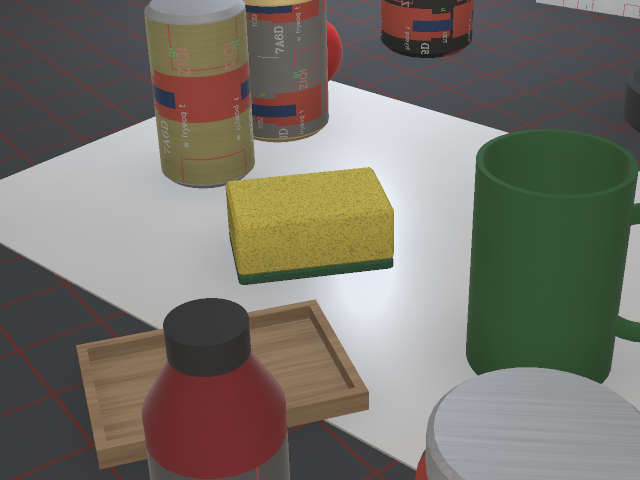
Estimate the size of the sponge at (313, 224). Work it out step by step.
Real size ≈ 9.6 cm
Endpoints: (229, 233), (393, 217)
Size in the image = √((393 − 229)² + (233 − 217)²) = 165 px
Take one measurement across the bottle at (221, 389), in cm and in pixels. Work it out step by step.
Real size ≈ 4.7 cm
Endpoints: (151, 389), (281, 389)
Size in the image = 281 − 151 = 130 px
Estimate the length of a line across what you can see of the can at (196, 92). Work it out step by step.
Real size ≈ 6.4 cm
Endpoints: (153, 95), (250, 89)
Size in the image = √((250 − 153)² + (95 − 89)²) = 97 px
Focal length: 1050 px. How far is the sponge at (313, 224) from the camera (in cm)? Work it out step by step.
Depth = focal length × real size / size in the image = 1050 × 9.6 / 165 = 61.1 cm
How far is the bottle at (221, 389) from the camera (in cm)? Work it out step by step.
Depth = focal length × real size / size in the image = 1050 × 4.7 / 130 = 38.0 cm
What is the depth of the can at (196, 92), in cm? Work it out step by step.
Depth = focal length × real size / size in the image = 1050 × 6.4 / 97 = 69.3 cm
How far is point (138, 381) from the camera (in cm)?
53.0
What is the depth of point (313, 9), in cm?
74.4
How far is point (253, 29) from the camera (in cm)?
74.1
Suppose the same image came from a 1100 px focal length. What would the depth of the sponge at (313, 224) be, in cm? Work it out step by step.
Depth = focal length × real size / size in the image = 1100 × 9.6 / 165 = 64.0 cm
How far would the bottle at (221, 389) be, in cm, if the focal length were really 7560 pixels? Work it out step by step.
Depth = focal length × real size / size in the image = 7560 × 4.7 / 130 = 273.3 cm
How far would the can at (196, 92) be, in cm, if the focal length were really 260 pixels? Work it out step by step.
Depth = focal length × real size / size in the image = 260 × 6.4 / 97 = 17.2 cm
